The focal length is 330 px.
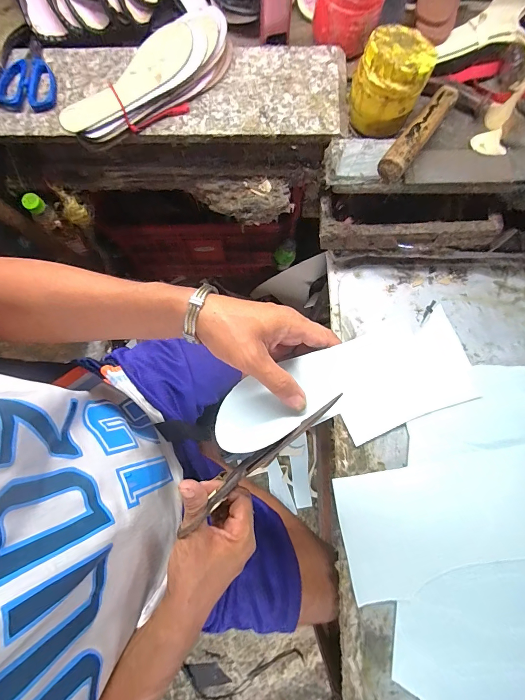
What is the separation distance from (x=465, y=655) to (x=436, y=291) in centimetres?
58.4

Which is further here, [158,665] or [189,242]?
[189,242]

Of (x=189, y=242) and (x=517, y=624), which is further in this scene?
(x=189, y=242)

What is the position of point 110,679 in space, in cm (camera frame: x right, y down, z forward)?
(-13.9, 30.0, 30.1)

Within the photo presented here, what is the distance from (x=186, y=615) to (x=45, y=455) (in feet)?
0.64

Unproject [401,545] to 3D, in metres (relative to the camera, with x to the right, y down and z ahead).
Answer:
(0.225, 0.318, 0.535)

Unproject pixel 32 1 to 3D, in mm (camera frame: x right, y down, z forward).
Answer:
(-336, -509, 483)

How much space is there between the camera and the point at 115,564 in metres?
0.31

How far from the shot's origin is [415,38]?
0.44 meters

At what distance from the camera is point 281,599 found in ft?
1.66

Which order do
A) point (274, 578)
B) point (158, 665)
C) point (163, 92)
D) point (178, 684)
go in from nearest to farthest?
point (158, 665) → point (163, 92) → point (274, 578) → point (178, 684)

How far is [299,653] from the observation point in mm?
907

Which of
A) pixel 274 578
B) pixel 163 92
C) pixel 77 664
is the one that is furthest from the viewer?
pixel 274 578

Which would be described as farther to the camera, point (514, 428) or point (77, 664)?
point (514, 428)

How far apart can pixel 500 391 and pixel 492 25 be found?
0.57m

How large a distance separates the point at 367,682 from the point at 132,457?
0.50 m

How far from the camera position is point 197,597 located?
1.018 feet

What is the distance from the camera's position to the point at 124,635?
1.041 feet

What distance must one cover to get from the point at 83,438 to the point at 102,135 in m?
0.41

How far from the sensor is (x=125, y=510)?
32.5 cm

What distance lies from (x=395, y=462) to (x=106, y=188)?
0.69 meters

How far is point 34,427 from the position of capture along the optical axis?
27.0 centimetres

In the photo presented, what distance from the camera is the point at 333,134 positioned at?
482mm
